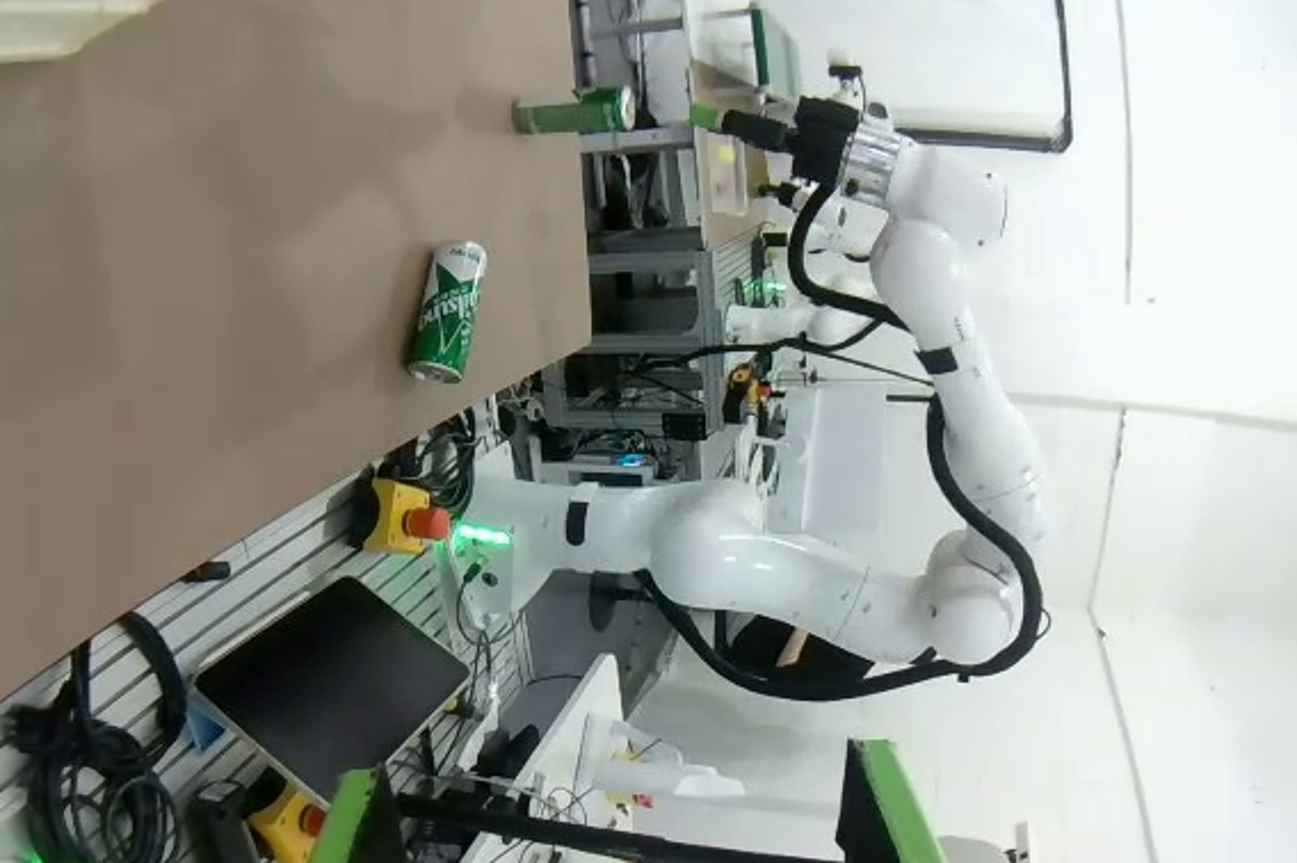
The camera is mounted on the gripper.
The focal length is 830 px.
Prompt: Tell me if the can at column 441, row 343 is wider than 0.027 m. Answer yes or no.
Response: Yes.

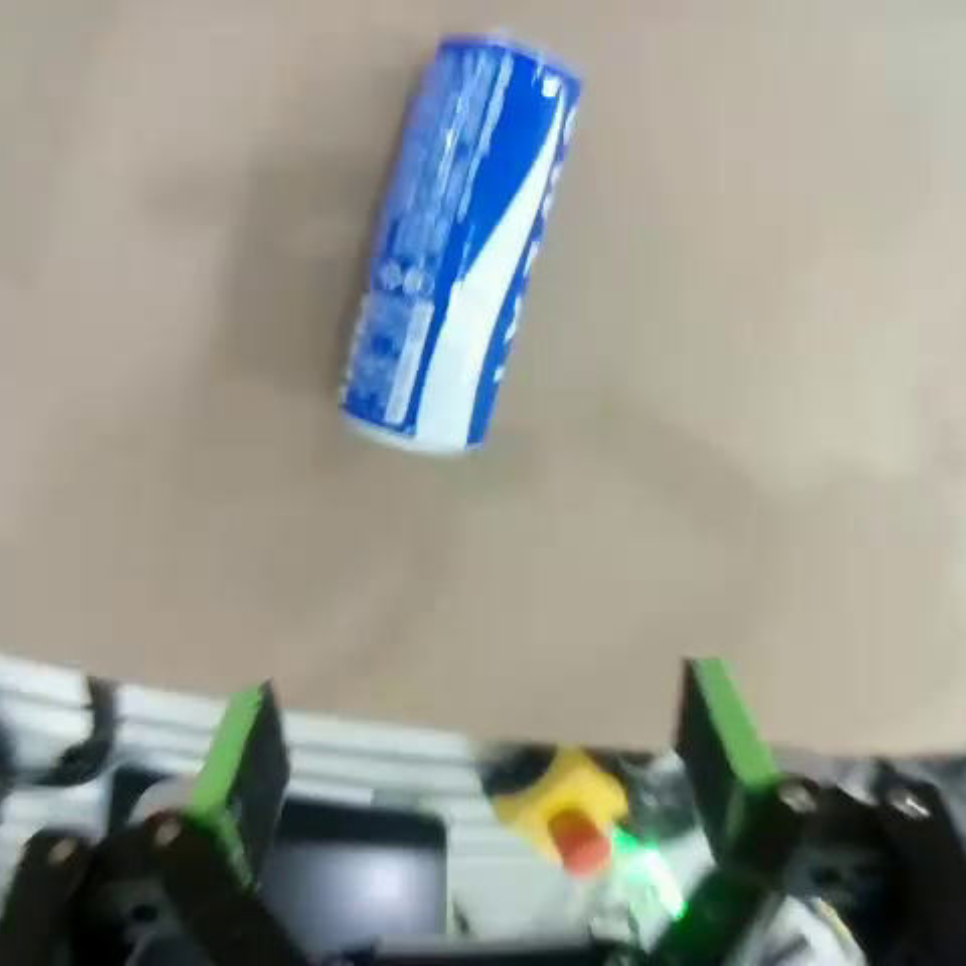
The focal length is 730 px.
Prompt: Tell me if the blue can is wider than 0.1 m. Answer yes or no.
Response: No.

